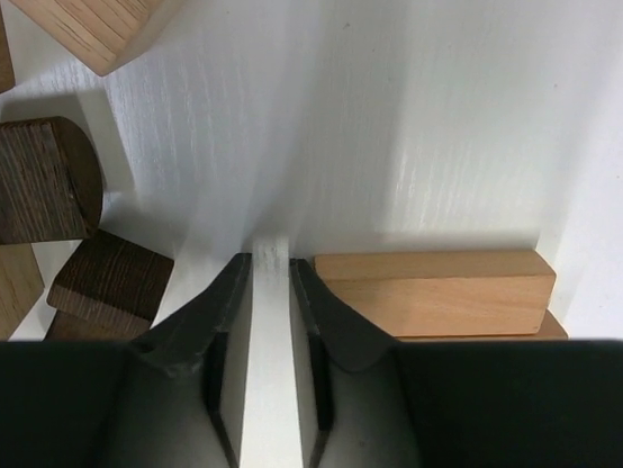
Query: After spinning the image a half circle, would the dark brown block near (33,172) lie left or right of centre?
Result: Right.
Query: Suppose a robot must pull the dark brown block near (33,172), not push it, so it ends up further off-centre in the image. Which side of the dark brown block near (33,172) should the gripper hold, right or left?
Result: Left.
